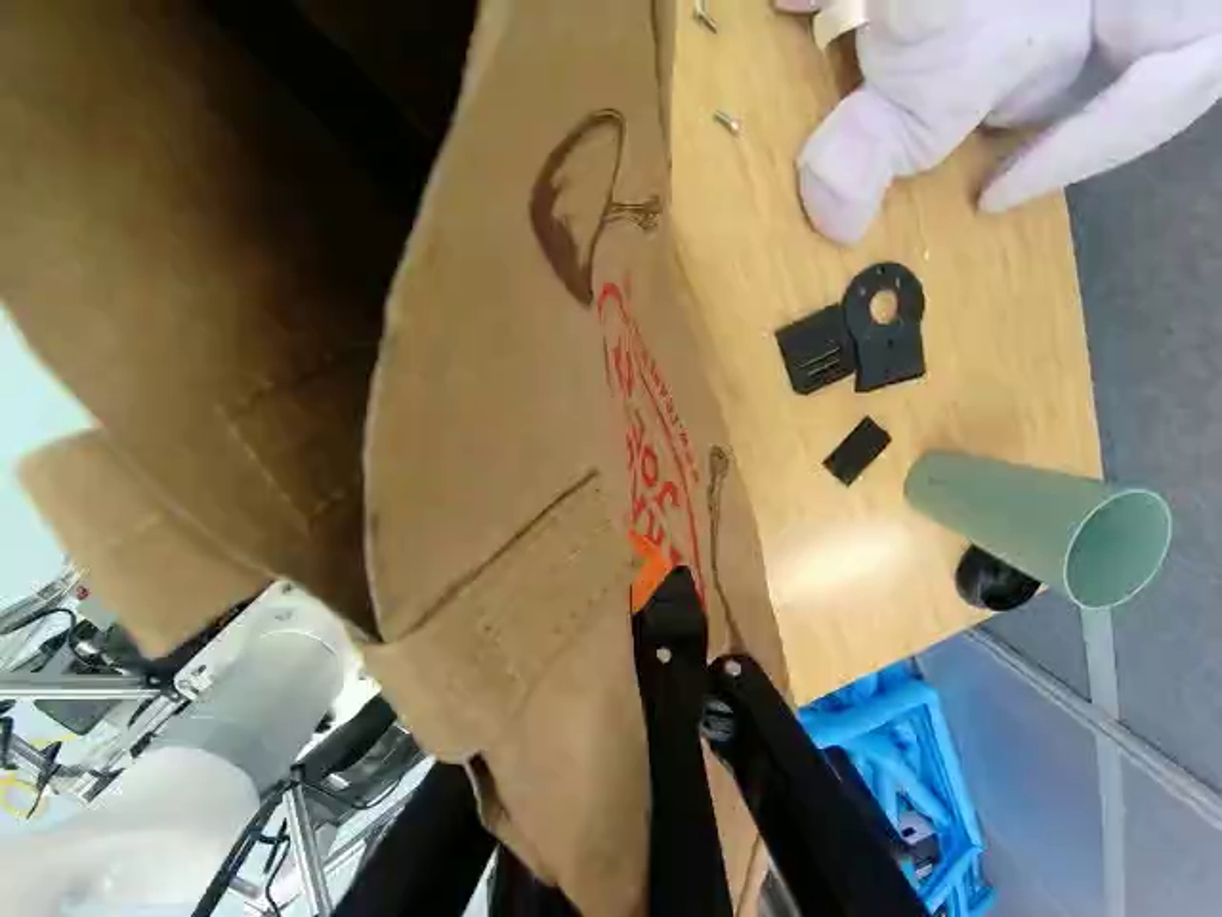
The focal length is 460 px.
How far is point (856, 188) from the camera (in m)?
0.321
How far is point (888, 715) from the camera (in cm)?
111.2
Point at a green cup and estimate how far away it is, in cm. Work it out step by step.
Pixel: (1093, 539)
Endpoints: (1025, 572), (1046, 471)
Apparent size = sqrt((1046 - 1025)^2 + (572 - 471)^2) = 103 px
Actual size ≈ 7.8 cm
Distance = focal length * actual size / apparent size = 460 * 7.8 / 103 = 34.8 cm
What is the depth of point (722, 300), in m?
0.381
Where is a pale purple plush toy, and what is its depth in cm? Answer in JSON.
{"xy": [951, 67], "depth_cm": 26.5}
